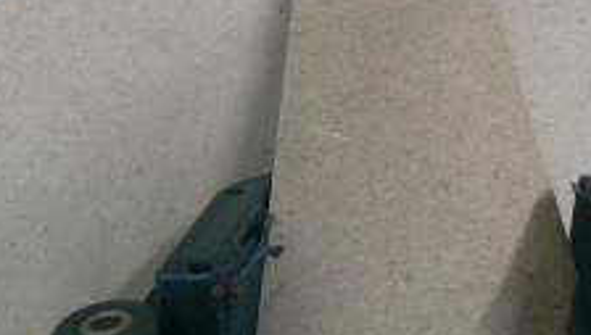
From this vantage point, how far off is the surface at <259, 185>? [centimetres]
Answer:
around 9.1 cm
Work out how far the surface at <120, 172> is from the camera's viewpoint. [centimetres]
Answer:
around 14.9 cm
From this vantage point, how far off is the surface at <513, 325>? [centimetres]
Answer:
around 7.6 cm
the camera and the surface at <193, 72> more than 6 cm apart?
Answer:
yes
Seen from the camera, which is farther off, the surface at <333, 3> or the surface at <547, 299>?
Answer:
the surface at <333, 3>
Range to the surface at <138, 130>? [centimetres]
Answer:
around 15.4 cm
